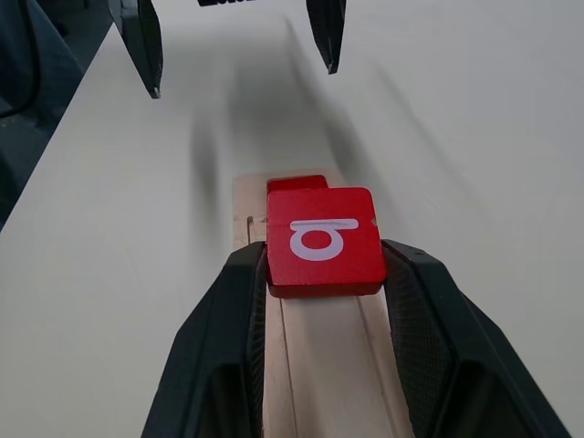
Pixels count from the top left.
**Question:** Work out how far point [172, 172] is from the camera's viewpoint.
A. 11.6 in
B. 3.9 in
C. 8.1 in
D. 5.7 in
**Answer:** C. 8.1 in

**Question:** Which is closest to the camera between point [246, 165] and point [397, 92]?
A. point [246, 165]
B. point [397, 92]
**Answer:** A. point [246, 165]

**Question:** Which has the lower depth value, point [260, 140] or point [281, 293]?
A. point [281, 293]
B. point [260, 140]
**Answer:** A. point [281, 293]

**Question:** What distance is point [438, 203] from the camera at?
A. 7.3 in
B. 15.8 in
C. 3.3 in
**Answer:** A. 7.3 in

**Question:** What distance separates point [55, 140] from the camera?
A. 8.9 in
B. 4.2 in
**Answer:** A. 8.9 in

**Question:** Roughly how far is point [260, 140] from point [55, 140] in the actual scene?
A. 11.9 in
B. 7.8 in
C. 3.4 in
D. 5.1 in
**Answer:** D. 5.1 in

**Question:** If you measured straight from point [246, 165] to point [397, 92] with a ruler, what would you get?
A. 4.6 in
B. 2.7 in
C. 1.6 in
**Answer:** A. 4.6 in

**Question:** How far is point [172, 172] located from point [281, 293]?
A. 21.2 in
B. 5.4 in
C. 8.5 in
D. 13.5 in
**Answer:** B. 5.4 in

